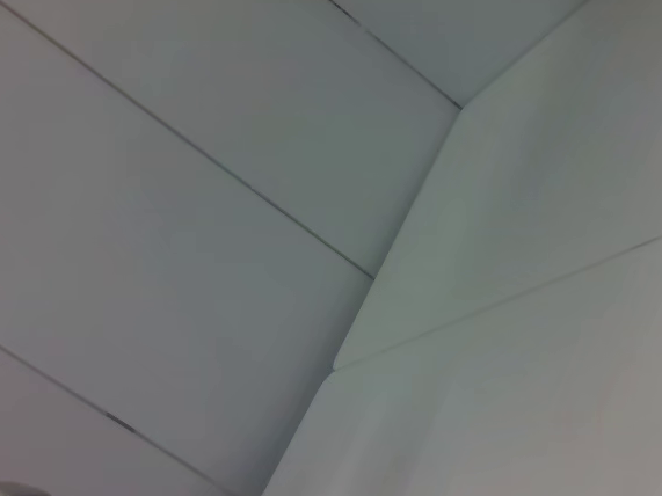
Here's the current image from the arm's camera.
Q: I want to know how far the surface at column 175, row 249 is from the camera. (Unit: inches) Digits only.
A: 40
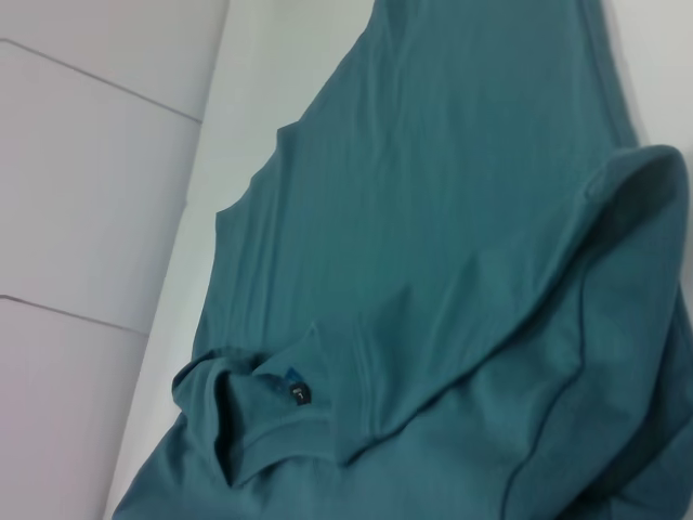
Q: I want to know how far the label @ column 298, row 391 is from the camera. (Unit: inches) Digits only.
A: 16
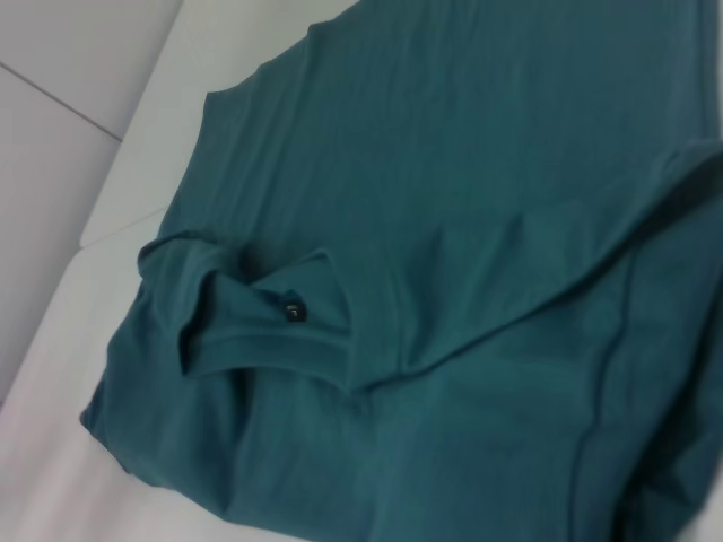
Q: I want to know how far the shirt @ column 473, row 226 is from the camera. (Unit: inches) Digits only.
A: 14
